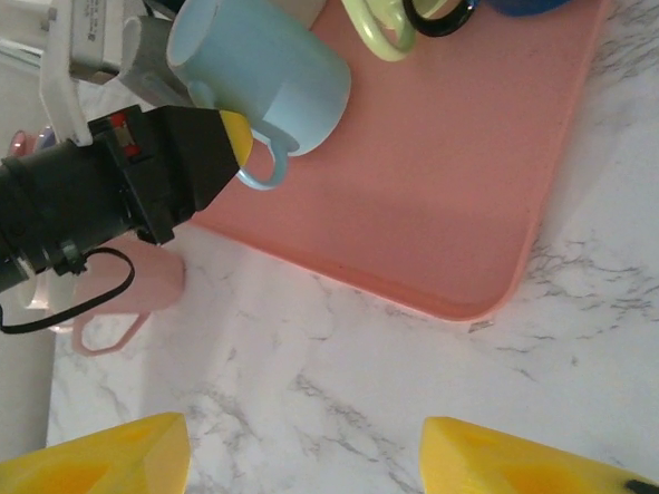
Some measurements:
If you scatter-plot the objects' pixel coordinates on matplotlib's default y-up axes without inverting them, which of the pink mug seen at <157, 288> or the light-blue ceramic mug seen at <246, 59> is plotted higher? the pink mug
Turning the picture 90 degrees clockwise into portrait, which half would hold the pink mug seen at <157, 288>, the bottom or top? top
